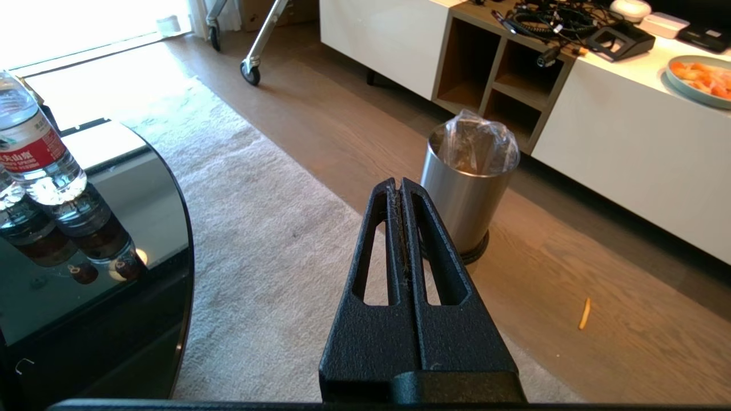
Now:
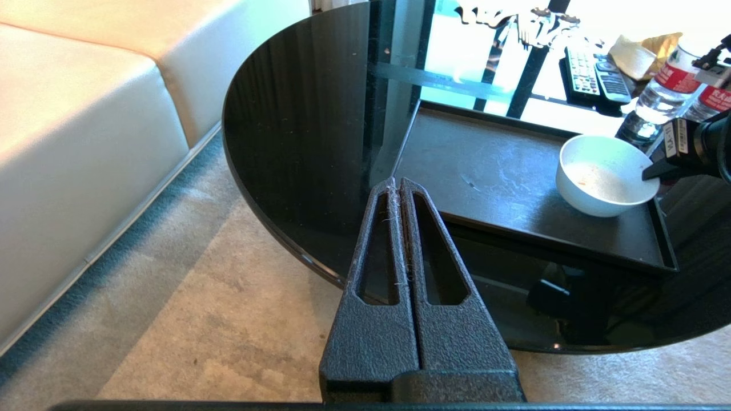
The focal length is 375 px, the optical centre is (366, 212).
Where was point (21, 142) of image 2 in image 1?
out of view
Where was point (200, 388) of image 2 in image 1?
out of view
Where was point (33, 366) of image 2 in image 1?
out of view
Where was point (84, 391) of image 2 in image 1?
out of view
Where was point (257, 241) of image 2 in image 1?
hidden
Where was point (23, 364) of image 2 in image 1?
out of view
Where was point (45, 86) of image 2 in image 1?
out of view
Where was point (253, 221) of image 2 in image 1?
hidden
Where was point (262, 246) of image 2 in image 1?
hidden
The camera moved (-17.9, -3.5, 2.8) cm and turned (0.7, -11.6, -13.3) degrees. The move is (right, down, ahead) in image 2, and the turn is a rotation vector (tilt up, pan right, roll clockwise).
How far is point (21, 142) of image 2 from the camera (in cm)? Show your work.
In image 1: out of view, so can't triangulate
Depth ≈ 58.3 cm
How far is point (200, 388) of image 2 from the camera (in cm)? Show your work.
In image 1: out of view, so can't triangulate
Depth ≈ 72.8 cm
